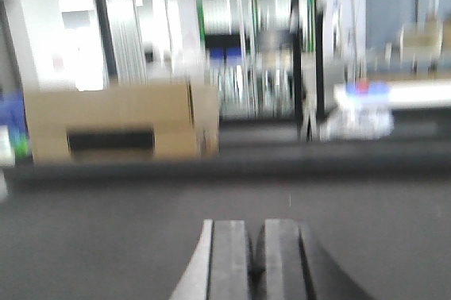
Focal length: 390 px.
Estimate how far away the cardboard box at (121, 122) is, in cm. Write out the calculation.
True size ≈ 19.1 cm
Edges: (121, 87), (123, 159)
Size in pixels = sqrt((123 - 121)^2 + (159 - 87)^2) = 72 px
Depth = focal length * true size / size in pixels = 390 * 19.1 / 72 = 103.5 cm
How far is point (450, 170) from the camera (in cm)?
93.0
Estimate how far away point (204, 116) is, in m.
1.09
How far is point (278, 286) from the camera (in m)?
0.08
